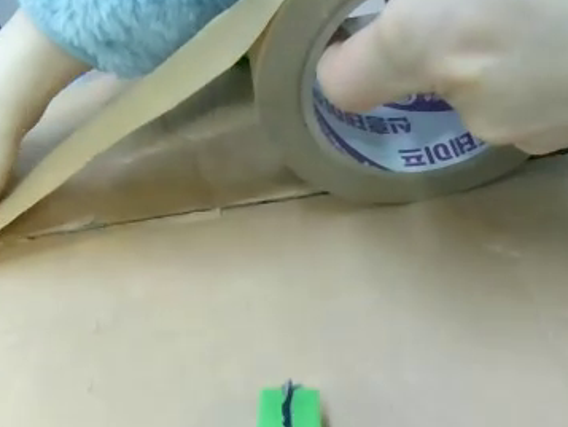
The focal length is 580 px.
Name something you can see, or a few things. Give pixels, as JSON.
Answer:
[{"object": "tape roll", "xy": [384, 139]}]

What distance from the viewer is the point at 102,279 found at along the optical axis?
21.6 centimetres

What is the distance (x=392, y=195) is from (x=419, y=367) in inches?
2.61

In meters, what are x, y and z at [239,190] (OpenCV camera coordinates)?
(-0.017, -0.009, 0.223)

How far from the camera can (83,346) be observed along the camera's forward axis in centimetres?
19.4

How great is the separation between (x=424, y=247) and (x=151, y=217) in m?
0.11

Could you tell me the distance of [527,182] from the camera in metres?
0.20

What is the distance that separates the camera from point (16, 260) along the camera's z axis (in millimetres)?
237

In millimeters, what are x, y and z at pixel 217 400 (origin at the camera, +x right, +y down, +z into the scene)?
(-19, 55, 164)

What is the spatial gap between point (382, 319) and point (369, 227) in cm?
4.2

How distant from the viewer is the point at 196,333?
182 mm

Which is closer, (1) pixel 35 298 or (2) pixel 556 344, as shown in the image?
(2) pixel 556 344

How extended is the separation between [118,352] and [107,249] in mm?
56

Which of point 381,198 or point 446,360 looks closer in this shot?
point 446,360

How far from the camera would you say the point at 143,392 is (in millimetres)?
171

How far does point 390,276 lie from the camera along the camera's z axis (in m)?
0.18

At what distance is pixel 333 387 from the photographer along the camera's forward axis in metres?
0.16

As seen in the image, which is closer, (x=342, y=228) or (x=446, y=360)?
(x=446, y=360)
